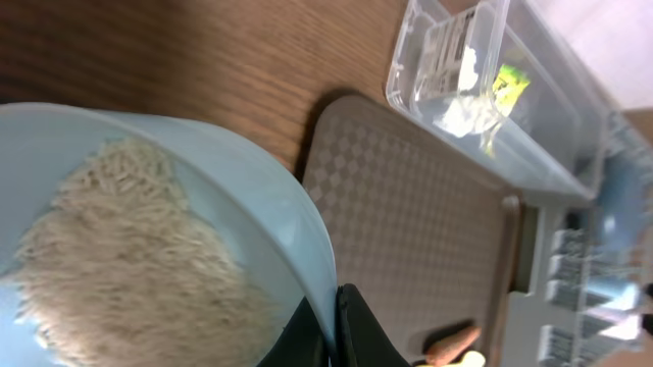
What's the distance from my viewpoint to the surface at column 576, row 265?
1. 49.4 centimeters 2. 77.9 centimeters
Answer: 1
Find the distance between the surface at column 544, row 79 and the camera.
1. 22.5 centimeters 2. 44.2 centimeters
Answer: 2
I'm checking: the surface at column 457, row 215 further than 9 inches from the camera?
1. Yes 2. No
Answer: 1
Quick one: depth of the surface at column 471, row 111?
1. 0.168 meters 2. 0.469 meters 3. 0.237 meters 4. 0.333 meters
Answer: 4
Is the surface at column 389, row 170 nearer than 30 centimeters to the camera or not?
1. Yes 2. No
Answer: 2
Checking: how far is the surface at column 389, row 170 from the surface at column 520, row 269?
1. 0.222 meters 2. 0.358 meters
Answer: 2
